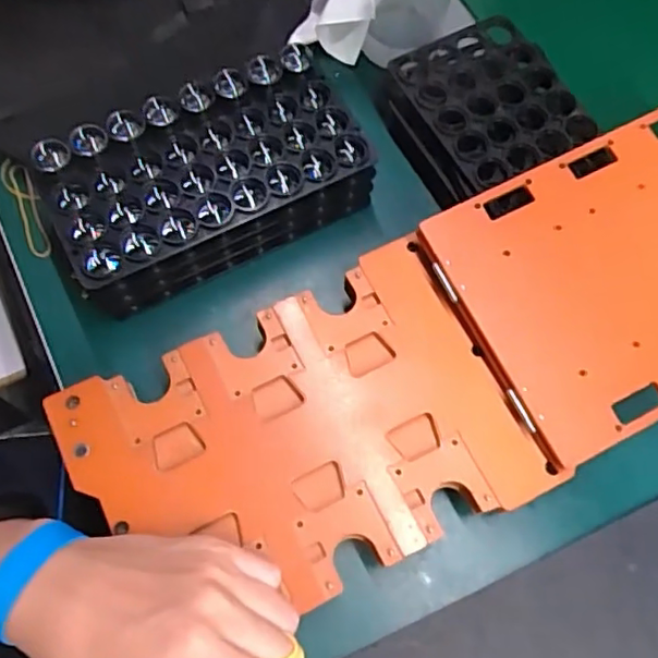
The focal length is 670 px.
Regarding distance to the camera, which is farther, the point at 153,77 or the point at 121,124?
the point at 153,77

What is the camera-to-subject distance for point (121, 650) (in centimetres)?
28.4

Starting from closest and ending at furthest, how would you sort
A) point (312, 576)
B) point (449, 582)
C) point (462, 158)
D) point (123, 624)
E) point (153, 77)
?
point (123, 624) < point (312, 576) < point (449, 582) < point (462, 158) < point (153, 77)

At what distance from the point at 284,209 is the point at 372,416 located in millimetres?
138

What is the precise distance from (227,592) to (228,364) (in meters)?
0.128

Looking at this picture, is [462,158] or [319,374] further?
[462,158]

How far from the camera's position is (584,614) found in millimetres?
370

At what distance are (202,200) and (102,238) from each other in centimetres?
6.2

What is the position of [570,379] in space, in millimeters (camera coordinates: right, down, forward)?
(134, 28, 371)

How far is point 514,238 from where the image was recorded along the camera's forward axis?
1.292 feet

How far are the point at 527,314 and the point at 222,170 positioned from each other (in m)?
0.202

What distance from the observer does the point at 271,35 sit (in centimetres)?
50.4

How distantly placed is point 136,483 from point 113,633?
0.086 m

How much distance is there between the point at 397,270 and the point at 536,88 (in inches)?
6.67

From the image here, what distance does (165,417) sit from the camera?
1.226 ft

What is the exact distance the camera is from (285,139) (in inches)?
16.47

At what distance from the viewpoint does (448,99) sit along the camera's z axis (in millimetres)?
448

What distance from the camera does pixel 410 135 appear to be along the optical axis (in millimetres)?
462

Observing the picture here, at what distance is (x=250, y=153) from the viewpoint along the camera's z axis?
0.414 metres

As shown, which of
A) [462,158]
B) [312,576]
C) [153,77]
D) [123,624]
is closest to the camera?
[123,624]

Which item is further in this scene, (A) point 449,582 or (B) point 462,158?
(B) point 462,158

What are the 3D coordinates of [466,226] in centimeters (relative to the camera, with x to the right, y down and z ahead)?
(8.1, -6.1, 39.4)

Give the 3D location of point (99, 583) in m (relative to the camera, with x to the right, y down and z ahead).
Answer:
(-0.104, 0.115, 0.304)
